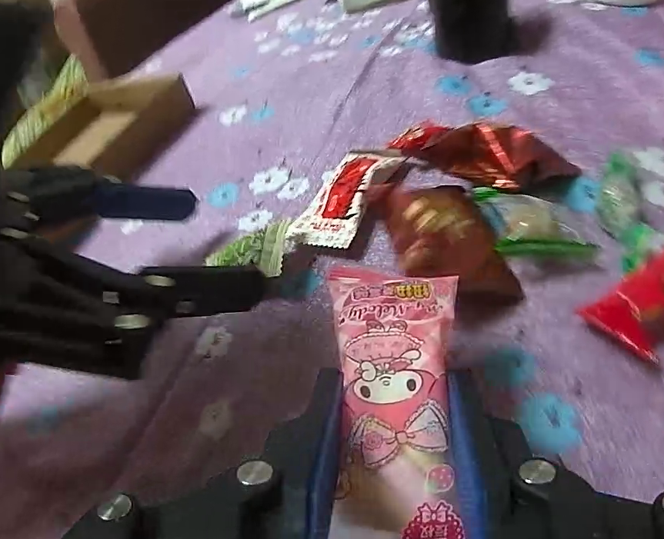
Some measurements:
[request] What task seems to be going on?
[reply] Picking up wrapped snacks
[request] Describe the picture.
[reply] Gripper jaws are seen over a purple flowered cloth scattered with colourful wrapped snacks, with an open brown box at the left and a dark object at the back.
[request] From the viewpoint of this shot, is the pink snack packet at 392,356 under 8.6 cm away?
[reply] nope
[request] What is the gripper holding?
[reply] A pink My Melody packet
